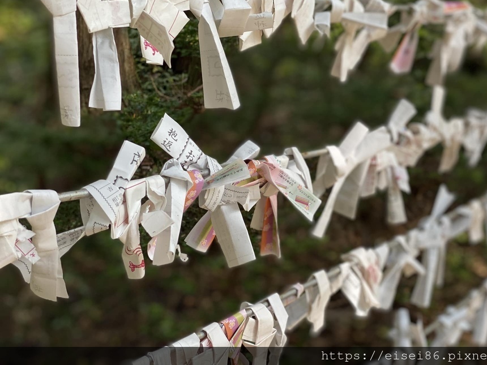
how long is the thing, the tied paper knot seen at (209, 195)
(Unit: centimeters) roughly 13.0 cm
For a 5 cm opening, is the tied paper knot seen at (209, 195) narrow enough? no
